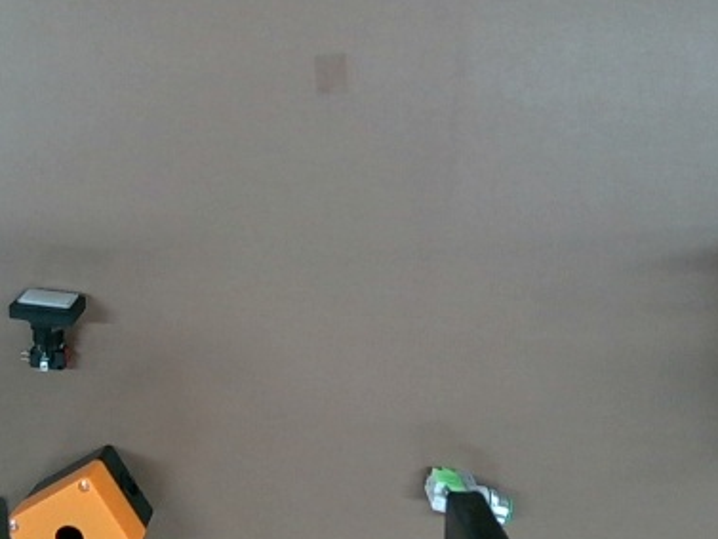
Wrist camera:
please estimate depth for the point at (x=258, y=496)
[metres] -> around 0.609 metres
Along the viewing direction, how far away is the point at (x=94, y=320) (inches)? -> around 22.6 inches
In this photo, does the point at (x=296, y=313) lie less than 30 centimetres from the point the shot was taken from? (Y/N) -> N
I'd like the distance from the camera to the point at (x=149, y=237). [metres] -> around 0.566 metres
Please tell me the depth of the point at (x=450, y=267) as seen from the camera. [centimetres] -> around 58.5 centimetres
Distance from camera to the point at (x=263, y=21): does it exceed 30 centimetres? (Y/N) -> Y
